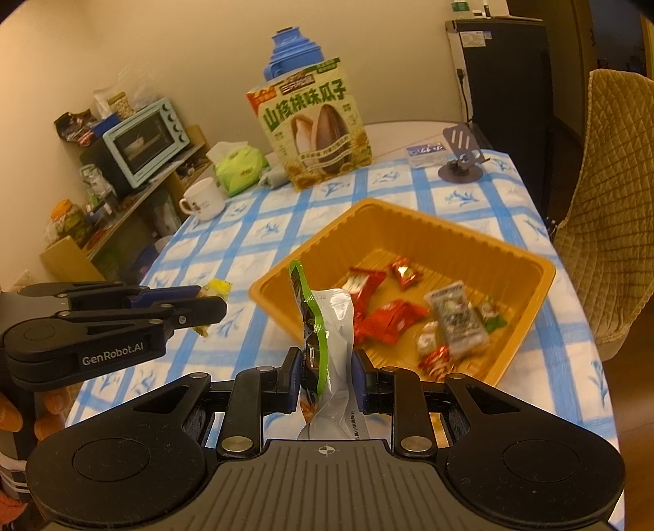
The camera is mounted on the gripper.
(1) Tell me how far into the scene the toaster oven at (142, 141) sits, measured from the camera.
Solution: Approx. 1096 millimetres
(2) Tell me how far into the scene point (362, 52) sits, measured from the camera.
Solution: Approx. 935 millimetres
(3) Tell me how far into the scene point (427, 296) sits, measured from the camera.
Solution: Approx. 324 millimetres
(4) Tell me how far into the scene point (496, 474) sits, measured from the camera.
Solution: Approx. 43 millimetres
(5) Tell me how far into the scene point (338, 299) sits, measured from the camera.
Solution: Approx. 141 millimetres
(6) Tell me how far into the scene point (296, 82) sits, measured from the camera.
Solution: Approx. 485 millimetres
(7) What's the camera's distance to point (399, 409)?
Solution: Approx. 72 millimetres
